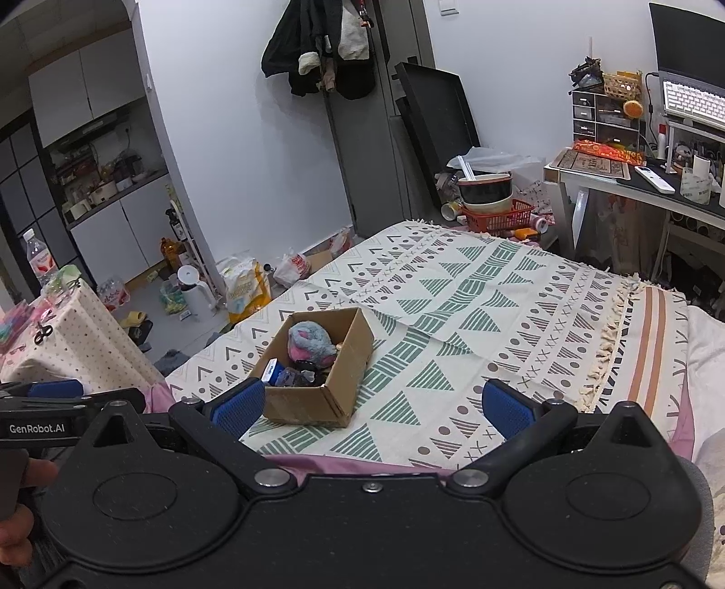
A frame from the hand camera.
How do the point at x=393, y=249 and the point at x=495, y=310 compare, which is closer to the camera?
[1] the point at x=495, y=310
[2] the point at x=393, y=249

[1]

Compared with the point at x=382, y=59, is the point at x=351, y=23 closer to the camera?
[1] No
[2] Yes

[2]

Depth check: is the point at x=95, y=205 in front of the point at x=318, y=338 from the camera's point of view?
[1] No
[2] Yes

[1]

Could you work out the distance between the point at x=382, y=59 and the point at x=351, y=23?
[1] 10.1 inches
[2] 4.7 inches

[1]

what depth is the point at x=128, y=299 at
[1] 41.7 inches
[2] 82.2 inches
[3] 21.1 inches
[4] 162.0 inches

[2]

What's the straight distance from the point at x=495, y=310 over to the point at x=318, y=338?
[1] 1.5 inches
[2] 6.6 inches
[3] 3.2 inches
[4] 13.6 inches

[4]

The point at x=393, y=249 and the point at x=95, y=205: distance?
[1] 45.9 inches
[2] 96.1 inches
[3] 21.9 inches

[2]

